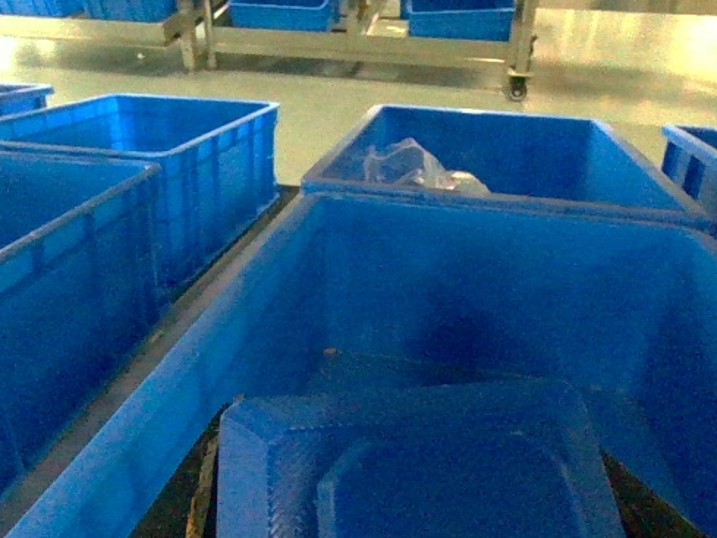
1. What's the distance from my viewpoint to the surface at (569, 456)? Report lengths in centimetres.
Approximately 8.7 centimetres.
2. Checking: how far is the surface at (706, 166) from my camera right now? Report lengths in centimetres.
Somewhere near 75.7 centimetres.
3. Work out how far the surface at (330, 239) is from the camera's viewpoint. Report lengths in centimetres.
Looks like 53.7 centimetres.
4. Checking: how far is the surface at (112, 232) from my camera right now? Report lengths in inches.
Roughly 20.2 inches from the viewpoint.
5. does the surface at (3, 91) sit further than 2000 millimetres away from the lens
No.
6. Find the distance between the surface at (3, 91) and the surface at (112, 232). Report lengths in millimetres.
Around 714 millimetres, point to point.
